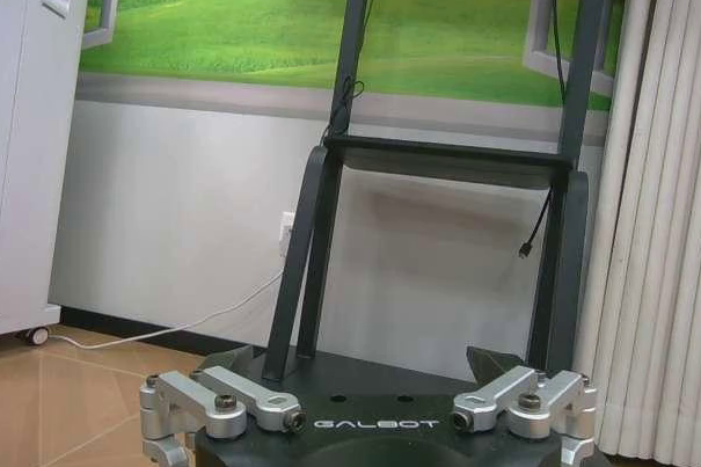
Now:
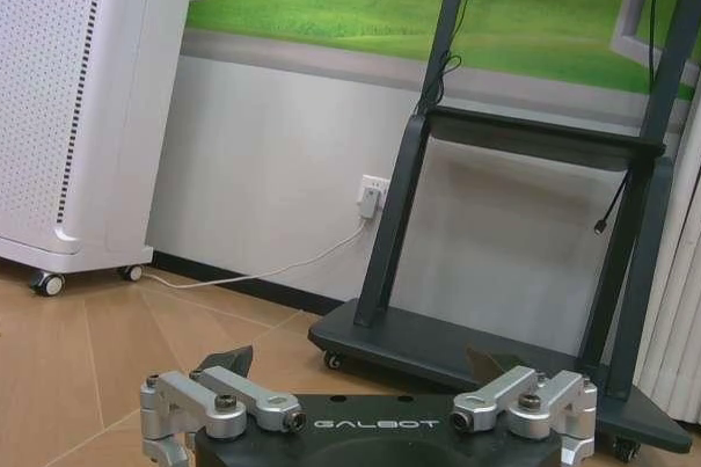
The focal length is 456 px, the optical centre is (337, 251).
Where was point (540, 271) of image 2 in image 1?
[476, 301]
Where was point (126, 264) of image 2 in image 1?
[28, 327]
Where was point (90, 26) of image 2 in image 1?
out of view
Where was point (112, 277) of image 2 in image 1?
[11, 343]
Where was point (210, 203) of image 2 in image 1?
[127, 253]
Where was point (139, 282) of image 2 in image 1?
[44, 345]
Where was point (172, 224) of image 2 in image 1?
[88, 278]
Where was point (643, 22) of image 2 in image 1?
[552, 36]
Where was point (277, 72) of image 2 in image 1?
[188, 111]
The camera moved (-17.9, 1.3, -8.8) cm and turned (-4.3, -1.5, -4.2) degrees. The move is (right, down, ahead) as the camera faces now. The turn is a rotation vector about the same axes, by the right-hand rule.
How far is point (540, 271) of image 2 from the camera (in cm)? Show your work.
Same point in image 1: (476, 301)
Lens distortion: small
With the camera's turn undone = (476, 301) rotated by (4.3, 1.5, 4.2) degrees = (485, 277)
Disparity in x = 485 − 540 = -55 px
Pixels from centre = 485 − 337 = 148 px
Depth = (focal length × move right − pixels from centre × move ahead) / disparity = (456 × (-17.9) − 148 × (-8.8)) / (-55) = (-8162.4 − (-1302.4)) / (-55) = -6860 / (-55) = 124.7 cm
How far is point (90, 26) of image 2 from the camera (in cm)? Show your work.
Same point in image 1: out of view, so can't triangulate
Depth by eye ≈ 93.7 cm
